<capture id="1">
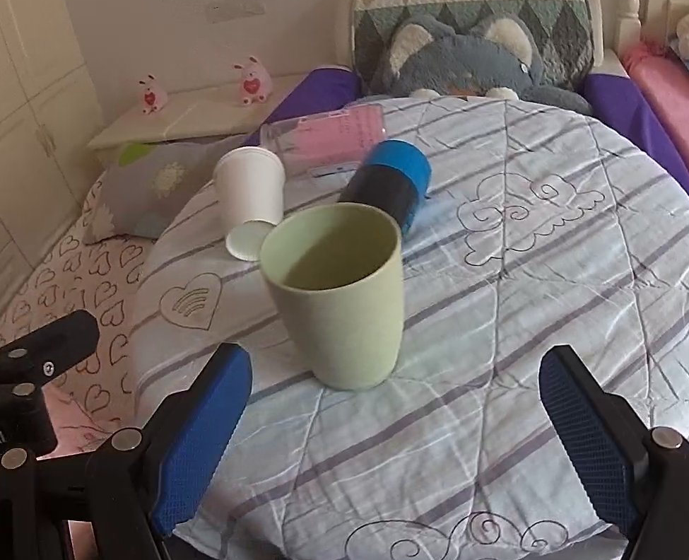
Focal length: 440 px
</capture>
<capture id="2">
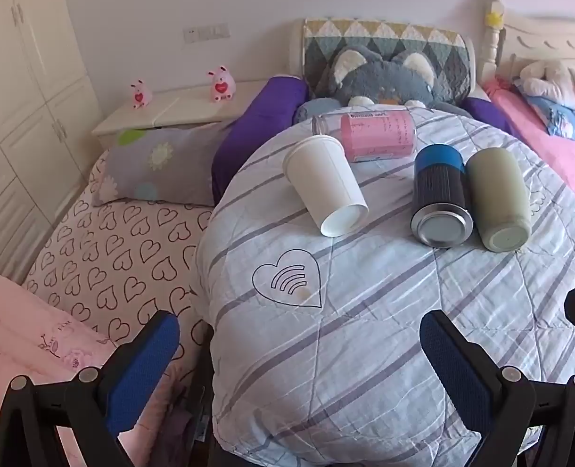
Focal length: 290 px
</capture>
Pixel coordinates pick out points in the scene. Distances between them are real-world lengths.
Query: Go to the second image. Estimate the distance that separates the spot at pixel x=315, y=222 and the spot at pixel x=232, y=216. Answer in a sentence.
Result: The actual distance between the spot at pixel x=315, y=222 and the spot at pixel x=232, y=216 is close to 102 millimetres.
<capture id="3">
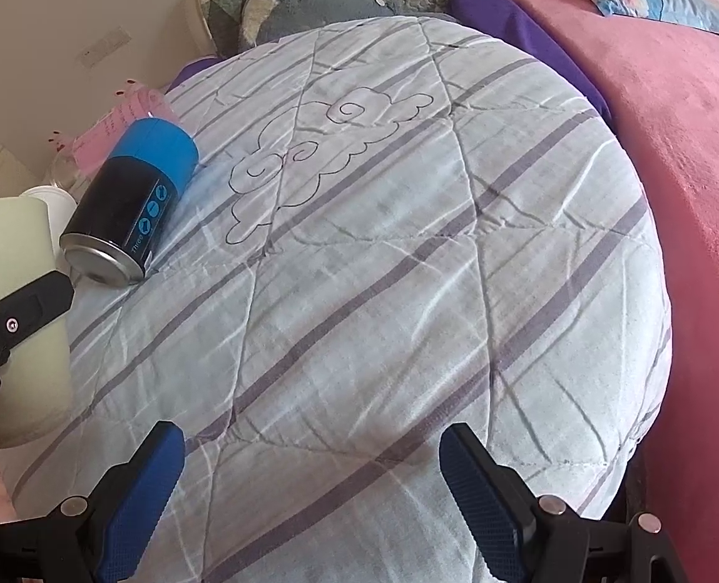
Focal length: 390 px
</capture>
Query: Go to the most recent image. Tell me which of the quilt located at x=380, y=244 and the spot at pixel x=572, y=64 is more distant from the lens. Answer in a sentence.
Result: As for the quilt located at x=380, y=244 and the spot at pixel x=572, y=64, the farther away is the spot at pixel x=572, y=64.
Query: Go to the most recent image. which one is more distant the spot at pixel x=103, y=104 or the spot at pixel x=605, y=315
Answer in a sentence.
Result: Between the spot at pixel x=103, y=104 and the spot at pixel x=605, y=315, the greater distance from the camera belongs to the spot at pixel x=103, y=104.
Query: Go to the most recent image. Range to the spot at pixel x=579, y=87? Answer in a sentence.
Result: The camera's distance to the spot at pixel x=579, y=87 comes out to 422 millimetres.
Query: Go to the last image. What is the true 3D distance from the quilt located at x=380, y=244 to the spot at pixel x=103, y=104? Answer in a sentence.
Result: The estimated distance from the spot at pixel x=103, y=104 to the quilt located at x=380, y=244 is 1646 millimetres.
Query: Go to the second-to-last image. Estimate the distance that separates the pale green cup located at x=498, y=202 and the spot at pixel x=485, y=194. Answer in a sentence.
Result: The direct distance between the pale green cup located at x=498, y=202 and the spot at pixel x=485, y=194 works out to 20 millimetres.
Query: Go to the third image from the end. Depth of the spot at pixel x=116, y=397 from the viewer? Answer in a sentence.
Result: From the lens, the spot at pixel x=116, y=397 is about 843 millimetres away.
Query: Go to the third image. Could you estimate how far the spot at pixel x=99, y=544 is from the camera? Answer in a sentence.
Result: The spot at pixel x=99, y=544 appears at a camera distance of 51 millimetres.
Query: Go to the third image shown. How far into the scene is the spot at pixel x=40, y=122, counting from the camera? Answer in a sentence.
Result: The range from the camera to the spot at pixel x=40, y=122 is 1202 millimetres.
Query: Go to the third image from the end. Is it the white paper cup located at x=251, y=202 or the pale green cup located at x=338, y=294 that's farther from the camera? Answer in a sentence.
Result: Depth comparison of the white paper cup located at x=251, y=202 and the pale green cup located at x=338, y=294: the farther is the white paper cup.
